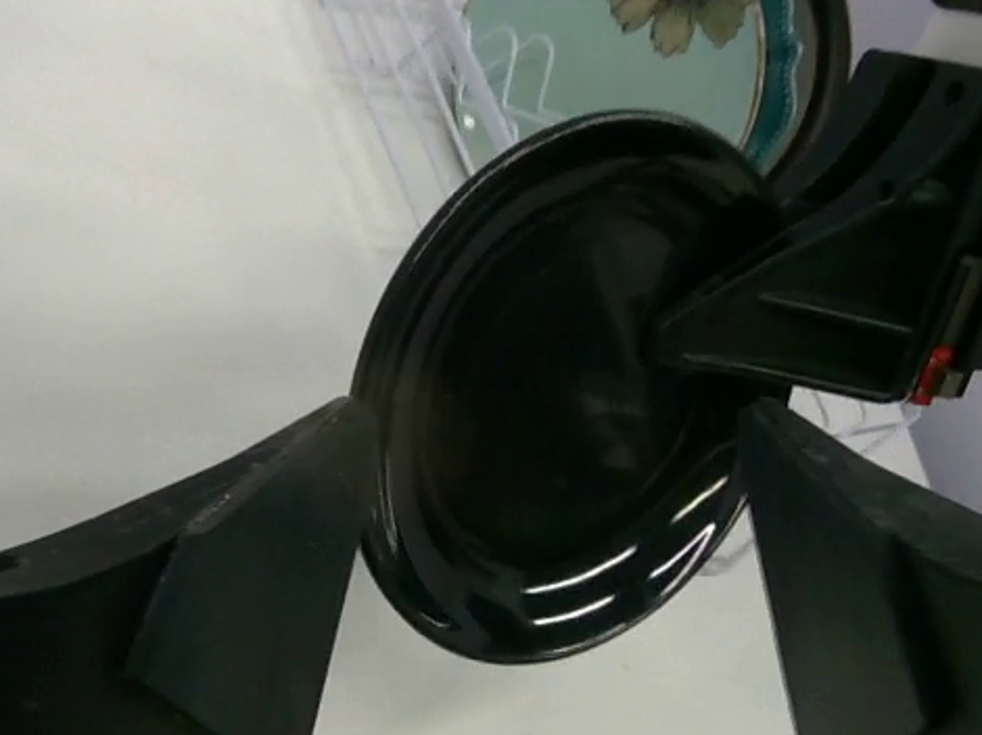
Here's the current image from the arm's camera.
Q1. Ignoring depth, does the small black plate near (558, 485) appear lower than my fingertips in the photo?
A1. yes

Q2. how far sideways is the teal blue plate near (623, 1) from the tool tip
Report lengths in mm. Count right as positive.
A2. 29

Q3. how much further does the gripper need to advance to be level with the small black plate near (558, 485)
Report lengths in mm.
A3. 29

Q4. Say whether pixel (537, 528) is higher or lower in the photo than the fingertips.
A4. lower

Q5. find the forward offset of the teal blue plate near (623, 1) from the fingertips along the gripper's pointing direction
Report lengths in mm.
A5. 348

